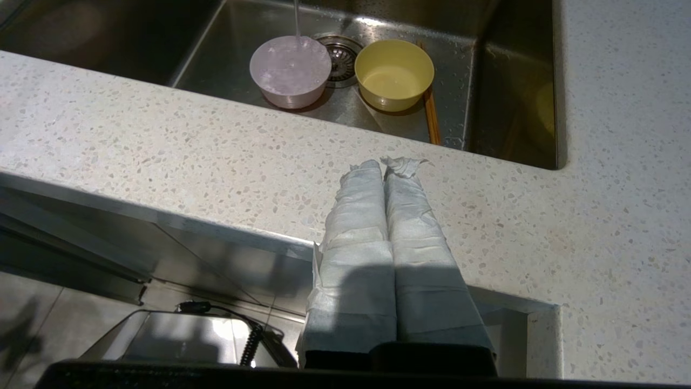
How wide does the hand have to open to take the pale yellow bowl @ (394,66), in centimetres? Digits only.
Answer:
11.7
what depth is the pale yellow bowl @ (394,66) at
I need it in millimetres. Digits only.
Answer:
567
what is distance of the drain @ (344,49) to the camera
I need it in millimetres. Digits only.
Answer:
597
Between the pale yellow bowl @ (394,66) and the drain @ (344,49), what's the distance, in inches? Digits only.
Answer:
3.8
